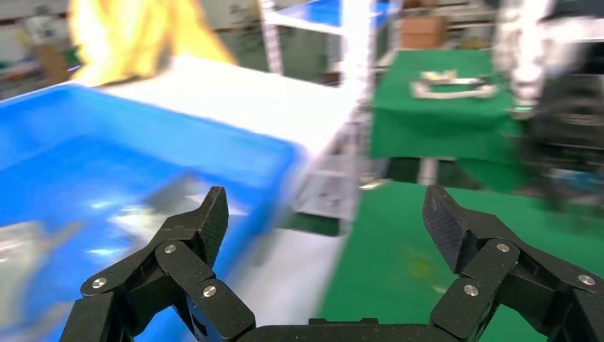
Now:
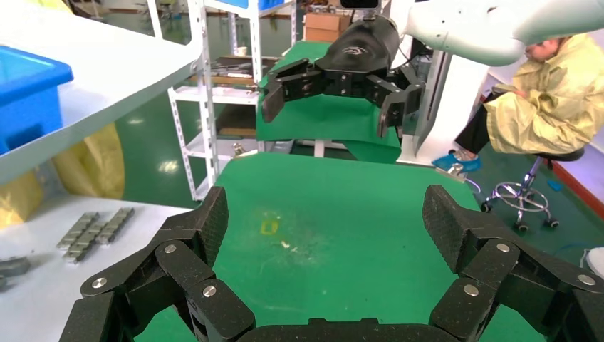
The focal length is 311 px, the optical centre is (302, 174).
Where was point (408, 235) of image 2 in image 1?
hidden
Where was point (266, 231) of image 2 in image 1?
[417, 273]
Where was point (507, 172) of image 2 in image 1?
out of view
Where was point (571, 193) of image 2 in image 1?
out of view
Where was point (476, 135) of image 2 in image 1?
out of view
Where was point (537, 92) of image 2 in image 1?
out of view
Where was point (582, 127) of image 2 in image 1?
out of view
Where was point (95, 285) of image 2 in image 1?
on the gripper
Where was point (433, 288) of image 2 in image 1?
out of view
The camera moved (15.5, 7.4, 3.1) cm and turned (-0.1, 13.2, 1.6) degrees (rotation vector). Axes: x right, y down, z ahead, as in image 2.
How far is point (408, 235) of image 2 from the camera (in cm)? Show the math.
Same point in image 1: hidden, so can't triangulate
Depth ≈ 60.5 cm
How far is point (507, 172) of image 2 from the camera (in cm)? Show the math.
Same point in image 1: out of view, so can't triangulate
Depth ≈ 235.9 cm
